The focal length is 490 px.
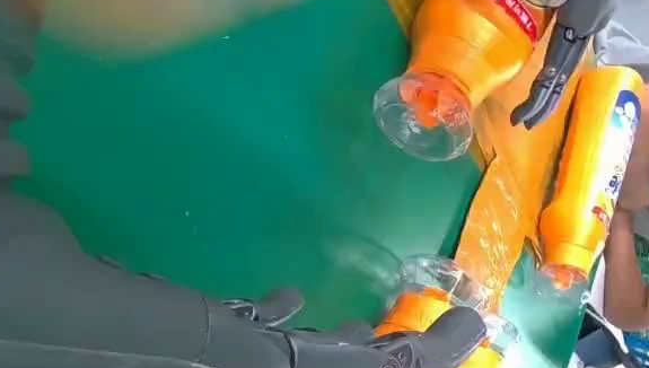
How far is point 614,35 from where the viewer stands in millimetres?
819

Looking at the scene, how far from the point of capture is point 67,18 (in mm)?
189

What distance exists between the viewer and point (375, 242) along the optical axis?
0.342 meters

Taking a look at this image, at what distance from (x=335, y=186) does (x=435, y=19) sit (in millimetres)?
122

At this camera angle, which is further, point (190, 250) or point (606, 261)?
point (606, 261)

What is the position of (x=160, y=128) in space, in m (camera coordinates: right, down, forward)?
(-0.071, -0.024, 0.221)

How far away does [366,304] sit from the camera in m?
0.341

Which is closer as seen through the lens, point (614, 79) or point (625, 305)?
point (614, 79)

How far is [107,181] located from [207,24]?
0.084 m

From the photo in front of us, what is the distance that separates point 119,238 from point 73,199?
25mm

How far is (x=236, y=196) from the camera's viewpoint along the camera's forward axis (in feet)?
0.831

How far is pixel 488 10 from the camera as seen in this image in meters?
0.298

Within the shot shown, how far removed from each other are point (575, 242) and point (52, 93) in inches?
19.70

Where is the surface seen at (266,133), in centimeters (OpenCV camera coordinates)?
(-3.0, -2.6, 26.3)

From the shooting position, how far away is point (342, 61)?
29.9 cm

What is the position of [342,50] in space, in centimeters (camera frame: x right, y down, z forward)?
(1.2, -8.1, 29.8)

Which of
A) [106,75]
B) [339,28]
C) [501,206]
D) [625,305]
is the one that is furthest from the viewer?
[625,305]

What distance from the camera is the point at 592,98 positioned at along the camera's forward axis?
0.557 m

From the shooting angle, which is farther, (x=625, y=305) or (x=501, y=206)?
(x=625, y=305)

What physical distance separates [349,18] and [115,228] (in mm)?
181

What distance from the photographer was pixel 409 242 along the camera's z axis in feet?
1.227

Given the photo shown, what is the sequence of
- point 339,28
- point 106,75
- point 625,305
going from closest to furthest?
point 106,75
point 339,28
point 625,305

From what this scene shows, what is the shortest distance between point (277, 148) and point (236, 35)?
0.061 metres
